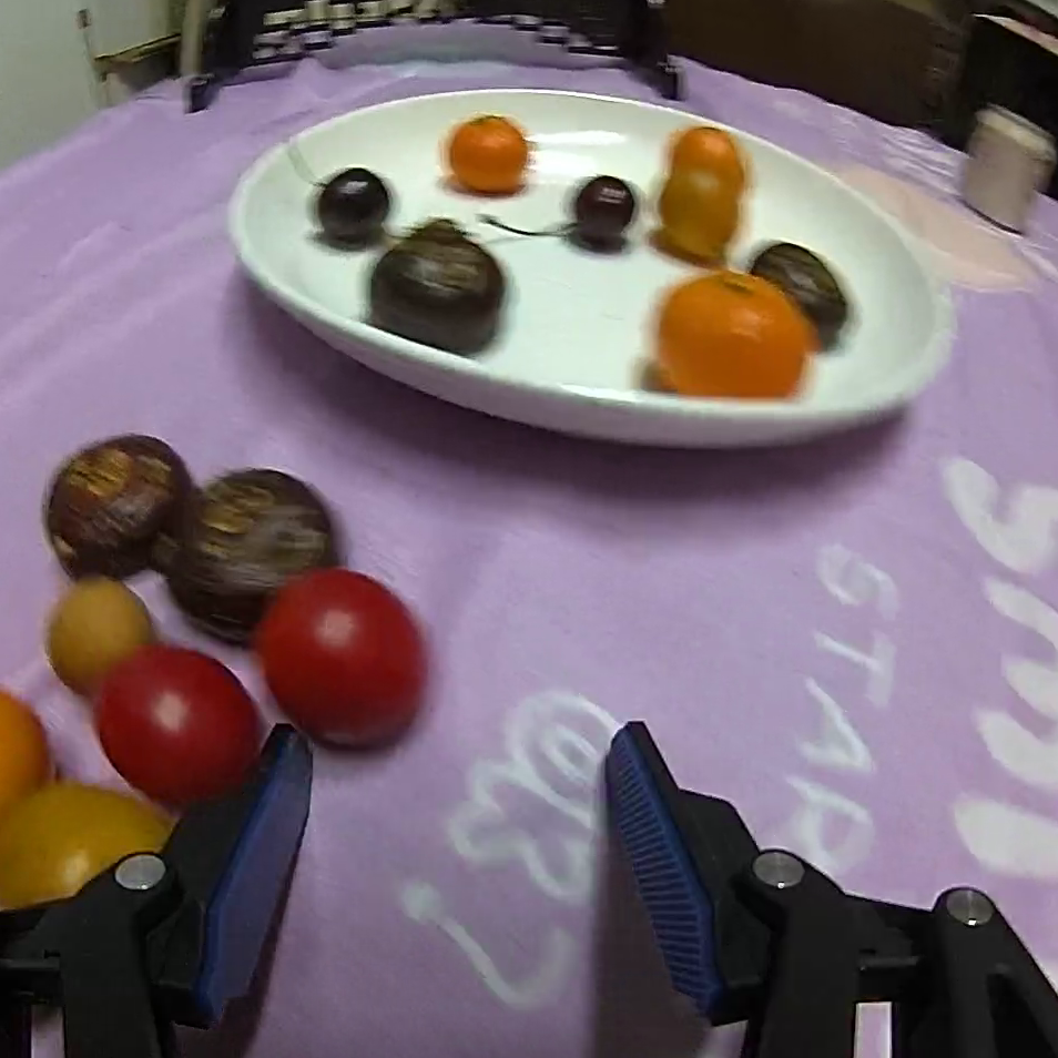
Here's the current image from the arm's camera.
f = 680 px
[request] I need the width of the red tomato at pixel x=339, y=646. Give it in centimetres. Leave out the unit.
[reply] 3.2
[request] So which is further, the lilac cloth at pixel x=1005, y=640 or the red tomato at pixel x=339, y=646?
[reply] lilac cloth
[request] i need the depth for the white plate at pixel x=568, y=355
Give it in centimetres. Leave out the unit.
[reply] 18.9
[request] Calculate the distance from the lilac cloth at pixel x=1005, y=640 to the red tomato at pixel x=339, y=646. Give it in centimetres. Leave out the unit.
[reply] 16.6
